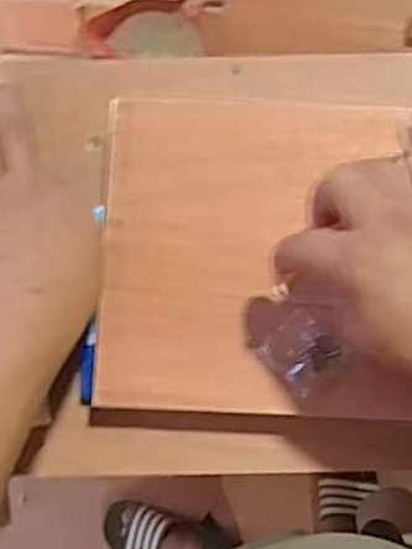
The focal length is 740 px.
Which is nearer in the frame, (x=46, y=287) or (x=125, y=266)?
(x=46, y=287)

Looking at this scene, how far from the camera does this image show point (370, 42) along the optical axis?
4.628ft

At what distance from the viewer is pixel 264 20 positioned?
56.62 inches

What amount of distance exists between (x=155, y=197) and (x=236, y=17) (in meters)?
1.030

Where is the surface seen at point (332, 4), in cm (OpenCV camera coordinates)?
(24.3, -50.7, 143.9)

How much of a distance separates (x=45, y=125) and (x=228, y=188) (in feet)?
0.403

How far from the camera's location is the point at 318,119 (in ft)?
1.662

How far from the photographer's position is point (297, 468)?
1.659 feet

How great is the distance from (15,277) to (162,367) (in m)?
0.115

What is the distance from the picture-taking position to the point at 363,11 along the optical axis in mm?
1422

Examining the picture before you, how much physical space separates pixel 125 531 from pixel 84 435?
2.822ft

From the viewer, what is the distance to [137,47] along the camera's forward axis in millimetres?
1452

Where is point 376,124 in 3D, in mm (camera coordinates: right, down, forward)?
(114, -99, 493)

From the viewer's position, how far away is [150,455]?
0.519 metres

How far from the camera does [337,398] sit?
46.4 cm

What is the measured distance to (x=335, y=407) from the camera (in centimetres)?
46.4

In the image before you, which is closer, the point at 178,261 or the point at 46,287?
the point at 46,287

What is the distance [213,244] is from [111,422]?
145 millimetres

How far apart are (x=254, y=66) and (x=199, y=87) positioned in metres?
0.051

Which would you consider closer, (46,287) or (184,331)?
(46,287)

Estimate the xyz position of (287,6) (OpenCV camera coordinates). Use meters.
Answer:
(0.158, -0.497, 1.438)
